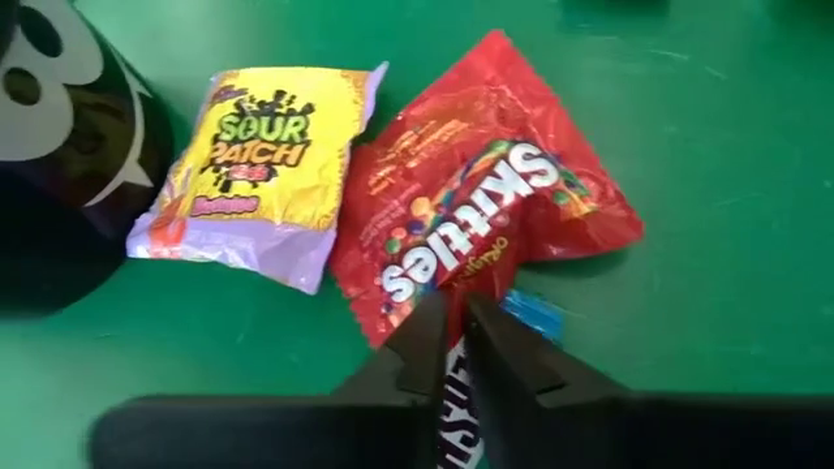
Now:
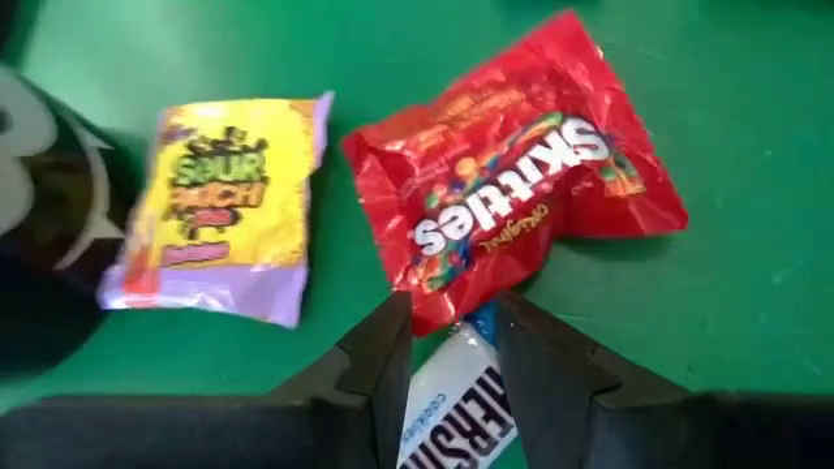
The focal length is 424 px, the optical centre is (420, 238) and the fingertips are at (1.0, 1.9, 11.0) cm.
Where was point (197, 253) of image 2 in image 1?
[227, 205]
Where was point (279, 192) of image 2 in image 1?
[319, 154]
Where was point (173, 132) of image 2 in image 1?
[225, 92]
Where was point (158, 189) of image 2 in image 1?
[200, 144]
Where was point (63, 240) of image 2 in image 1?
[93, 179]
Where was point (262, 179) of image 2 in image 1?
[304, 141]
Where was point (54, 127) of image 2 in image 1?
[100, 58]
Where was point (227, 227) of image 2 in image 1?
[261, 182]
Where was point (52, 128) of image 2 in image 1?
[99, 60]
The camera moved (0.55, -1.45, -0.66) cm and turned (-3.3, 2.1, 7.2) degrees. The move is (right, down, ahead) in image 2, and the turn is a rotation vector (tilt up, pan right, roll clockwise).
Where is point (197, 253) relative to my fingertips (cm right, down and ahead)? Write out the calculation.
Match in image 1: (227, 205)
Lens distortion: small
Without the rotation = (227, 205) rotated by (3.3, -2.1, -7.2) degrees = (203, 206)
Disparity in y = 206 - 253 = -47 px
Pixels from centre = 206 - 238 = -32 px
Depth = (focal length * move down - pixels from centre * move ahead) / disparity = (424 * (-1.45) - (-32) * (-0.66)) / (-47) = (-614.8 - 21.12) / (-47) = -635.92 / (-47) = 13.5 cm
Right of the camera = (x - centre x) * depth / focal length = (197 - 420) * 13.5 / 424 = -7.1 cm
Down from the camera = (y - centre y) * depth / focal length = (253 - 238) * 13.5 / 424 = 0.5 cm
Offset = (right, down, depth) - fingertips = (-7.1, 0.5, 13.5) - (1.0, 1.9, 11.0) = (-8.1, -1.4, 2.5) cm
Between the fingers? no
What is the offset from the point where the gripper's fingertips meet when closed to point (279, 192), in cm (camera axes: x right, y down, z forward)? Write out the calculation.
Match in image 1: (319, 154)
Lens distortion: small
Without the rotation = (319, 154) rotated by (3.3, -2.1, -7.2) degrees = (290, 142)
Disparity in y = 142 - 192 = -50 px
Pixels from centre = 142 - 238 = -96 px
Depth = (focal length * move down - pixels from centre * move ahead) / disparity = (424 * (-1.45) - (-96) * (-0.66)) / (-50) = (-614.8 - 63.36) / (-50) = -678.16 / (-50) = 13.6 cm
Right of the camera = (x - centre x) * depth / focal length = (279 - 420) * 13.6 / 424 = -4.5 cm
Down from the camera = (y - centre y) * depth / focal length = (192 - 238) * 13.6 / 424 = -1.5 cm
Offset = (right, down, depth) - fingertips = (-4.5, -1.5, 13.6) - (1.0, 1.9, 11.0) = (-5.5, -3.4, 2.6) cm
Between the fingers? no
